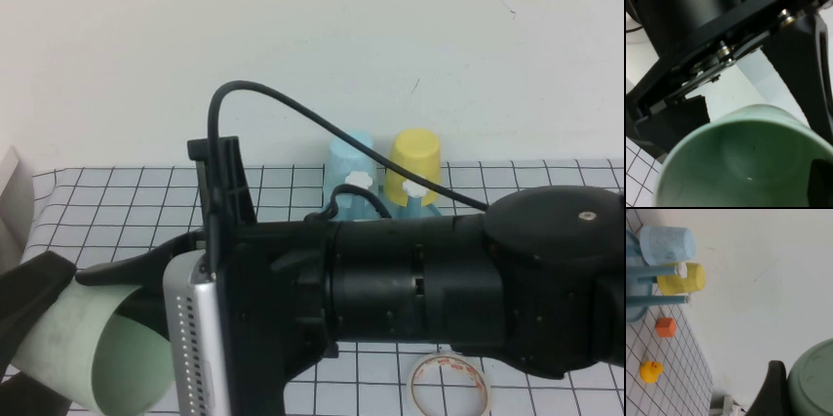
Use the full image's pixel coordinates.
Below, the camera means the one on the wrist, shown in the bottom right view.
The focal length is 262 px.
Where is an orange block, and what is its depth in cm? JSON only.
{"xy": [665, 326], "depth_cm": 64.3}
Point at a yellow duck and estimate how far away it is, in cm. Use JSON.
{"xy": [651, 371], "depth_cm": 57.0}
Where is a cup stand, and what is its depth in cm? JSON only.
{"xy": [630, 314], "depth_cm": 55.1}
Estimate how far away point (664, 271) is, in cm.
49.7
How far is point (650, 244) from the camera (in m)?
0.53
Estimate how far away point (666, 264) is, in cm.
55.6
